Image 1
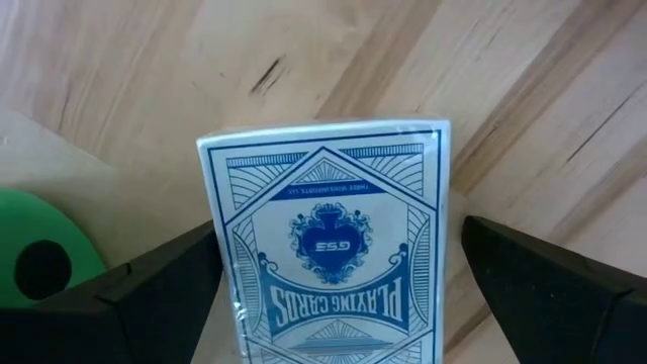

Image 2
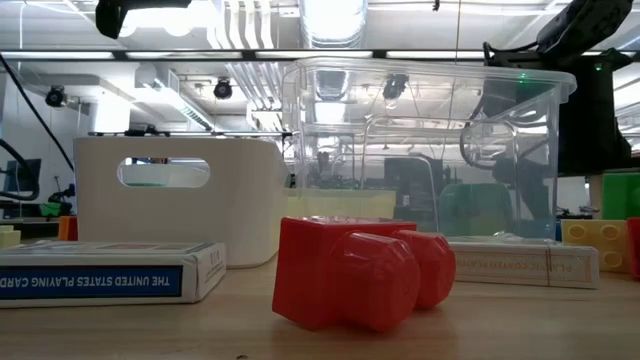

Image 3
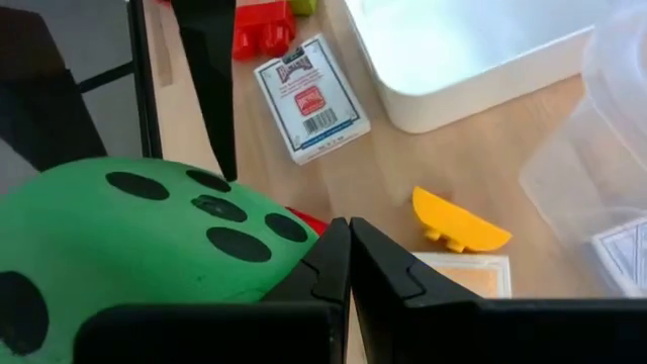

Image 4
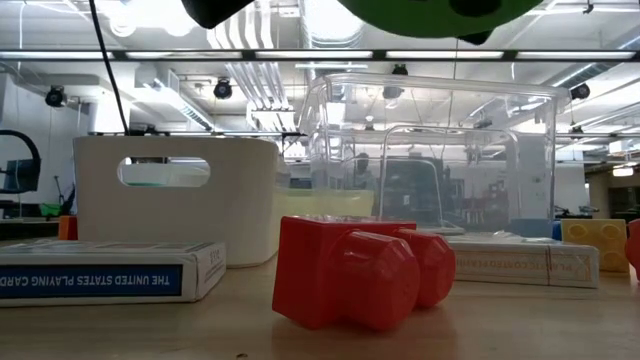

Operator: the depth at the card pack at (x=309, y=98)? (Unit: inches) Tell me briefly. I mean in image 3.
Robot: Looks like 10.6 inches.
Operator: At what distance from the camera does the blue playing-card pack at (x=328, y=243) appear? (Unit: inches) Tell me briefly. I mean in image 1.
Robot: It's roughly 3.7 inches from the lens.
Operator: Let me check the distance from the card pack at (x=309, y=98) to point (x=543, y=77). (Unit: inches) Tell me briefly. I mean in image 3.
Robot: I get 6.6 inches.
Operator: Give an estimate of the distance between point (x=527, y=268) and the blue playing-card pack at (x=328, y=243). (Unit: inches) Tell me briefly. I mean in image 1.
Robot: roughly 2.0 inches
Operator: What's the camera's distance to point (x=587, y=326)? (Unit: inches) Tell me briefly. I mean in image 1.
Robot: It's 2.5 inches away.
